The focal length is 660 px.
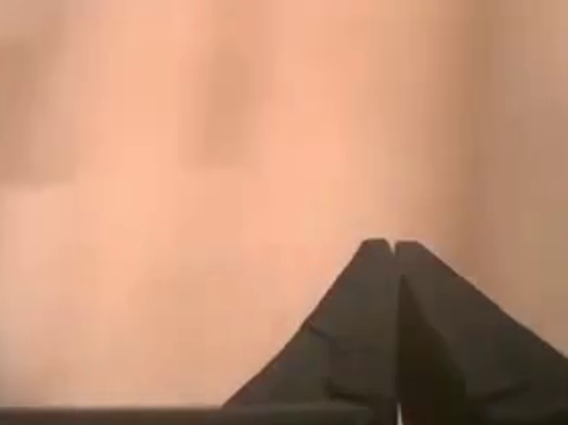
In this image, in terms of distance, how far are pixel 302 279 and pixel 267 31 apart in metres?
0.139

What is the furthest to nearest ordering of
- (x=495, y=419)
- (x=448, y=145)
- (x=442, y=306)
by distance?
1. (x=448, y=145)
2. (x=442, y=306)
3. (x=495, y=419)

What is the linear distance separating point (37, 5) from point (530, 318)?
320 mm

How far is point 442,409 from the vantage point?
7.3 cm

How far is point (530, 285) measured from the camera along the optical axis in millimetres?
338

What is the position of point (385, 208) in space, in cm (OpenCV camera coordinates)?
(5.4, -0.2, 34.8)

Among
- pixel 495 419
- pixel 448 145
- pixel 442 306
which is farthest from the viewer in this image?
pixel 448 145

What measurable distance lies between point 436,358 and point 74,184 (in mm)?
313

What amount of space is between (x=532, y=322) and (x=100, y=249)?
0.225 m

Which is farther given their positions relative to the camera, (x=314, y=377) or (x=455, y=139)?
(x=455, y=139)

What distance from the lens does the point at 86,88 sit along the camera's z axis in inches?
14.45

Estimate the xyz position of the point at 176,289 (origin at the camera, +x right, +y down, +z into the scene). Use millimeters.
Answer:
(-54, 39, 347)

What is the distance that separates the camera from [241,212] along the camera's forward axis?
13.84 inches

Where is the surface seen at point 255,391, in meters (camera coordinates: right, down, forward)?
(-0.002, 0.016, 0.062)

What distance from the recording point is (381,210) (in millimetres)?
348

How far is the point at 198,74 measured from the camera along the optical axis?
36.5cm

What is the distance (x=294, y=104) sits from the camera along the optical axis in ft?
1.180

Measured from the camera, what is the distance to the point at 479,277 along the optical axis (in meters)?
0.340

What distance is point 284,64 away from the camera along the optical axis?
0.364 metres

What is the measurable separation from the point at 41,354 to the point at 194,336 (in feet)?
0.250

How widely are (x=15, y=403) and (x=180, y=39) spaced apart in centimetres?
20.5

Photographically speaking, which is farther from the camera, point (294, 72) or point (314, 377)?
point (294, 72)

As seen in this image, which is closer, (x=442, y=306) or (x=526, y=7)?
(x=442, y=306)
